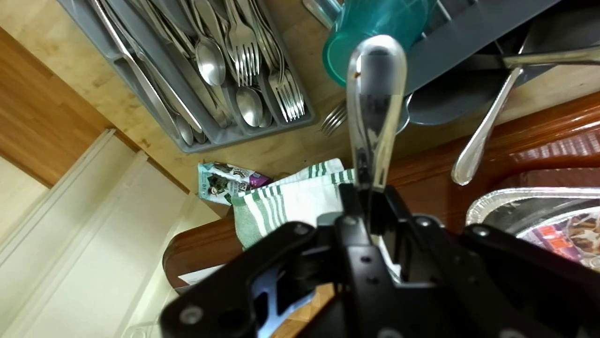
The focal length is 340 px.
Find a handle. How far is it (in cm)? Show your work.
Location: (465, 167)
Edges: (457, 183), (512, 70)
Apparent size = sqrt((512 - 457)**2 + (183 - 70)**2) = 126 px
Real size ~ 11.3 cm
Depth = focal length * real size / apparent size = 340 * 11.3 / 126 = 30.5 cm
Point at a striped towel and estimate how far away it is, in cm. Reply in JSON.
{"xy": [301, 197], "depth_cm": 49.1}
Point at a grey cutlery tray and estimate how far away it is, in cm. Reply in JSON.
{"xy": [238, 133], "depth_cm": 56.5}
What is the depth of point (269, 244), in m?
0.112
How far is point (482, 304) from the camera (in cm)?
7.8
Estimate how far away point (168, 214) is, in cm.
209.0
